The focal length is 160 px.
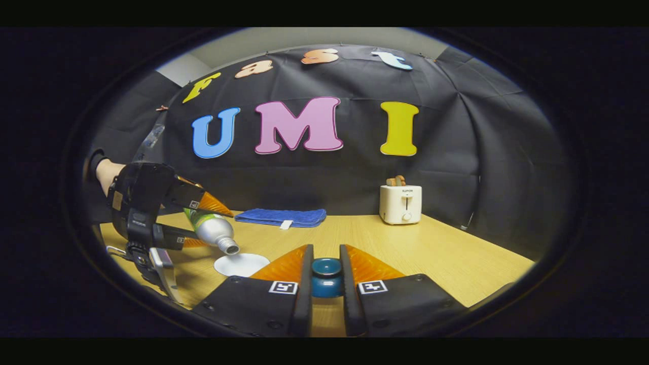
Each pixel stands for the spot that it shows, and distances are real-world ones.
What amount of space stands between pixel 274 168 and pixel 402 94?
27.84 inches

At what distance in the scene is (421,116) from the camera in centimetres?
48.6

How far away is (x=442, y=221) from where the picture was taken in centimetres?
56.9

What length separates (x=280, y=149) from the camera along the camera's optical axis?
0.59 m

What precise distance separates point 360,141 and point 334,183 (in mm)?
222

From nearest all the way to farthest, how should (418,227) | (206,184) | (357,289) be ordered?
1. (357,289)
2. (418,227)
3. (206,184)

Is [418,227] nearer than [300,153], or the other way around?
[418,227]

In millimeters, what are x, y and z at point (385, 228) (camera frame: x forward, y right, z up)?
(442, 189, -119)

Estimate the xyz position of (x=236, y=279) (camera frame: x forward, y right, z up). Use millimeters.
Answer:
(63, -52, -56)

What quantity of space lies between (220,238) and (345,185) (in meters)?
0.52

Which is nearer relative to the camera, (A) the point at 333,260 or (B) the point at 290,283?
(B) the point at 290,283

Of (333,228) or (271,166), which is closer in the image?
(333,228)

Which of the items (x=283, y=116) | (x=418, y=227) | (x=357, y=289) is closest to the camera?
(x=357, y=289)

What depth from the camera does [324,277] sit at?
0.320ft

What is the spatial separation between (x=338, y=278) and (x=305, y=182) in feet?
1.81

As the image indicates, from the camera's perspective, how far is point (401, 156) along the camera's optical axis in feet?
1.87

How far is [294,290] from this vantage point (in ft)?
0.21

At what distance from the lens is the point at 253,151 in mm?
587

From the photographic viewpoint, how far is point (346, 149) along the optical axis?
578mm

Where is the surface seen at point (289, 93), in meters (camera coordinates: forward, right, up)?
(0.500, -0.154, 0.496)

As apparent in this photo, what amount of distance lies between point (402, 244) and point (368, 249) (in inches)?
3.46

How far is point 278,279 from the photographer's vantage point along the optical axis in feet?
0.26

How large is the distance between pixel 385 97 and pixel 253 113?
1.920 feet
